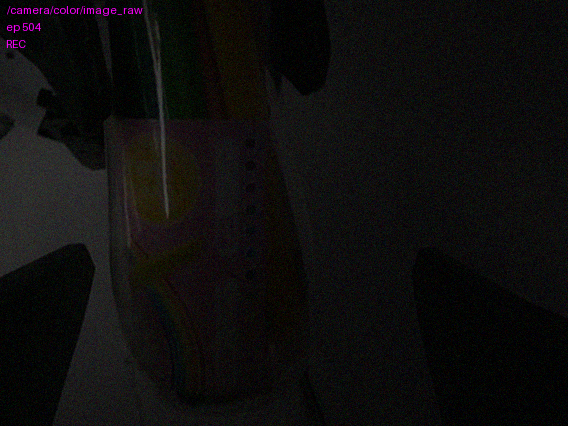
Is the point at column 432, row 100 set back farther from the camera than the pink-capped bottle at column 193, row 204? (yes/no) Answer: yes
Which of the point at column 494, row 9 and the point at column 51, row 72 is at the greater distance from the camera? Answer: point at column 494, row 9
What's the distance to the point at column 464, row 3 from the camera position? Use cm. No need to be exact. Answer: 44
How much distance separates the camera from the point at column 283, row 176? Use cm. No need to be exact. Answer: 12
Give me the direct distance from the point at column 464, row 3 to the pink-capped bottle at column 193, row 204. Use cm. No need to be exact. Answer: 39
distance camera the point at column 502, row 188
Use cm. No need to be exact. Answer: 37
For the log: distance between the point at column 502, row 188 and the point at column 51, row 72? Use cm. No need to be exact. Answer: 32
